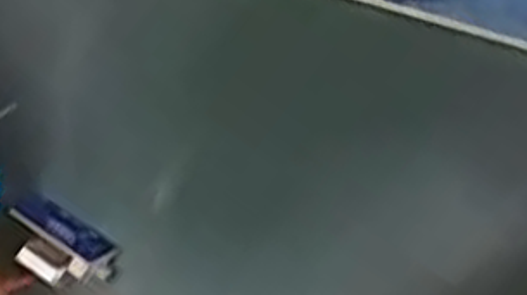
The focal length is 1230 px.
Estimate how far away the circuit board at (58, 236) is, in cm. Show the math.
Edge pixels: (7, 208), (112, 277)
Physical size ≈ 3.7 cm
Apparent size = √((112 − 7)² + (277 − 208)²) = 126 px
Distance from the camera = focal length × physical size / apparent size = 1230 × 3.7 / 126 = 36.1 cm
